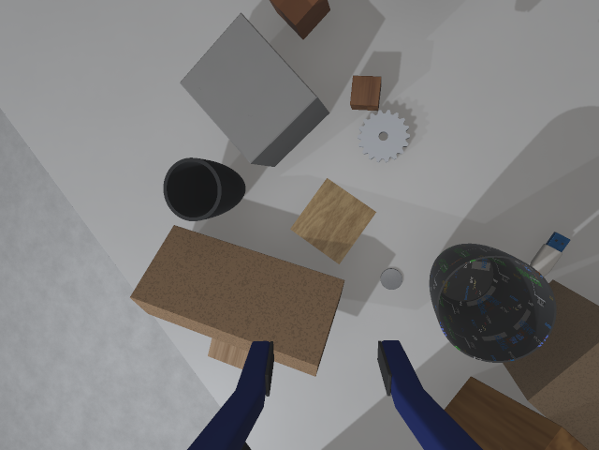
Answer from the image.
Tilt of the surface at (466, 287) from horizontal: 0 deg
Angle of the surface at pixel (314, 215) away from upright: 75 deg
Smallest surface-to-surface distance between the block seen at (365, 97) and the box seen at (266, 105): 0.8 inches
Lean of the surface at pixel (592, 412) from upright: 90 deg
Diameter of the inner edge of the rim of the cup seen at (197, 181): 1.7 inches
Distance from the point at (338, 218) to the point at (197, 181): 5.1 inches
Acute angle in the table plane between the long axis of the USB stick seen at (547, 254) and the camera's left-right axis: 61 deg
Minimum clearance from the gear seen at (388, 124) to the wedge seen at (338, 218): 1.4 inches
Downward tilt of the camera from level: 76 deg
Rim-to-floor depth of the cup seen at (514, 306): 3.7 inches
